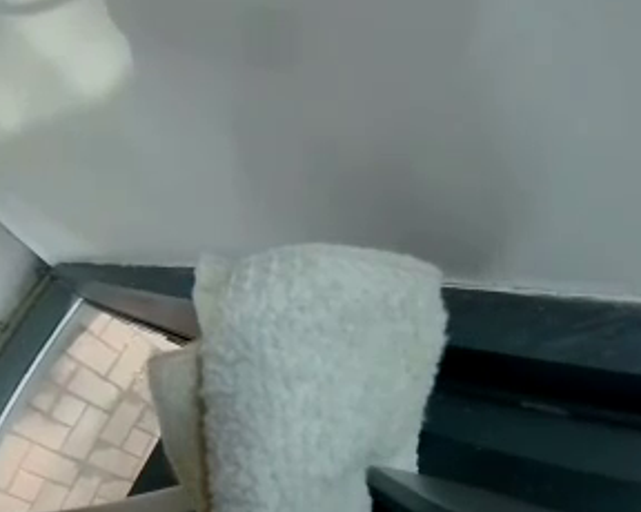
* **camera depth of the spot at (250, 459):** 0.065 m
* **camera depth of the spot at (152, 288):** 0.296 m
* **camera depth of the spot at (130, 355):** 0.977 m
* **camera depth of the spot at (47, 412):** 0.761 m
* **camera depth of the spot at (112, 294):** 0.413 m
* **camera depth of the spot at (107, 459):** 0.888 m
